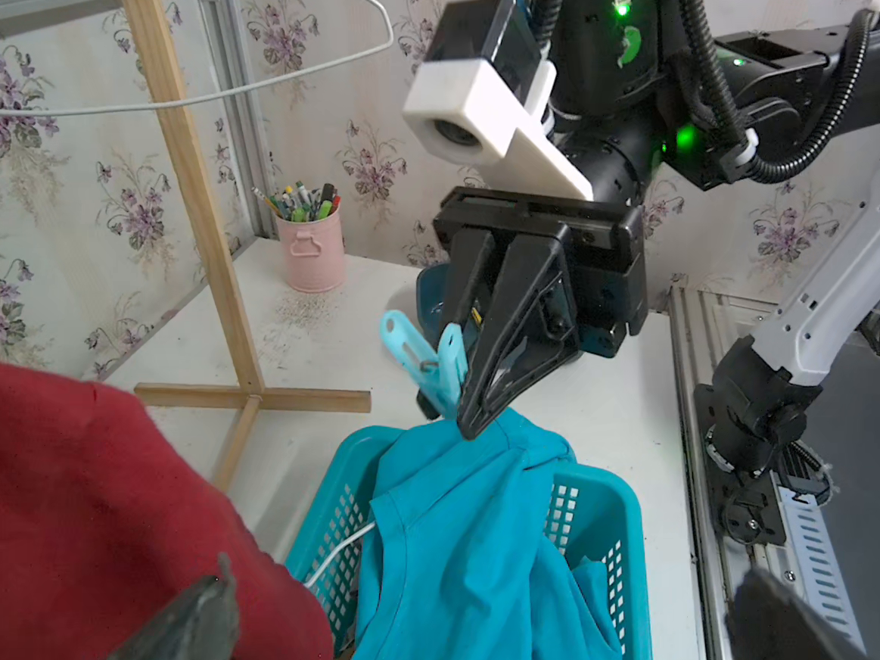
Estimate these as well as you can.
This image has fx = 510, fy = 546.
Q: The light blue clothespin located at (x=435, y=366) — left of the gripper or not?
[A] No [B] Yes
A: B
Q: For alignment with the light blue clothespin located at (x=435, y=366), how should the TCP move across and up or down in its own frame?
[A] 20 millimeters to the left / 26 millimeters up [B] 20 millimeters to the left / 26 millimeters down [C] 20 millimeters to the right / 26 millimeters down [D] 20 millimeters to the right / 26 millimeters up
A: B
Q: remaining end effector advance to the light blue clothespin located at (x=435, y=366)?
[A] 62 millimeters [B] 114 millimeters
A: B
